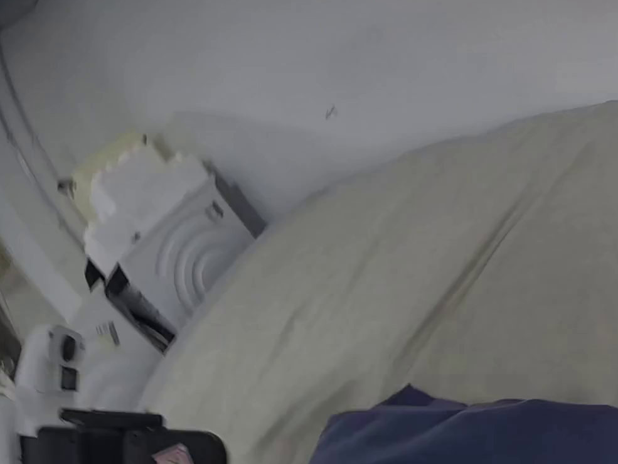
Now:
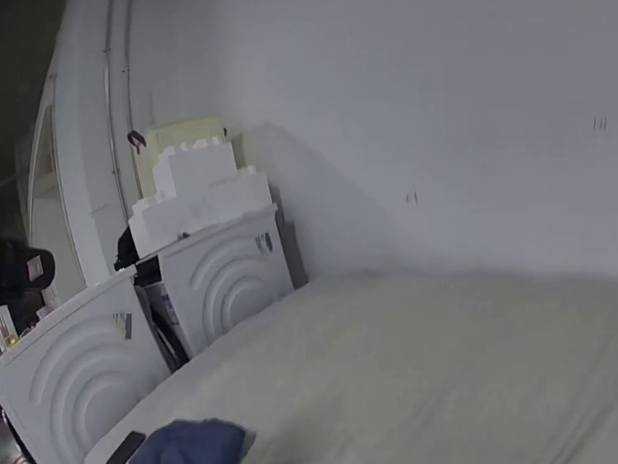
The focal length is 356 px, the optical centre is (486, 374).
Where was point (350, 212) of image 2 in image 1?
[281, 150]
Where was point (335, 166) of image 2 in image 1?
[252, 115]
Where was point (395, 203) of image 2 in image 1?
[318, 122]
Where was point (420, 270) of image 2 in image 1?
[364, 173]
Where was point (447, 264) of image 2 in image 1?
[386, 157]
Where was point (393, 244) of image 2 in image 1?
[330, 160]
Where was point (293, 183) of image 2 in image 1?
[222, 150]
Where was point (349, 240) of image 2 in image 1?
[290, 176]
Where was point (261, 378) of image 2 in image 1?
[229, 314]
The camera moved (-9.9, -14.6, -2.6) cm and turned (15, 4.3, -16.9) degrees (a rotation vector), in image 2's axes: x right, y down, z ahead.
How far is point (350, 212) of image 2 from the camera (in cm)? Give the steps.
Same point in image 1: (281, 150)
Lens distortion: too large to triangulate
Estimated depth: about 123.9 cm
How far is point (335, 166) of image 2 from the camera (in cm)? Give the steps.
Same point in image 1: (252, 115)
Lens distortion: too large to triangulate
Estimated depth: about 114.5 cm
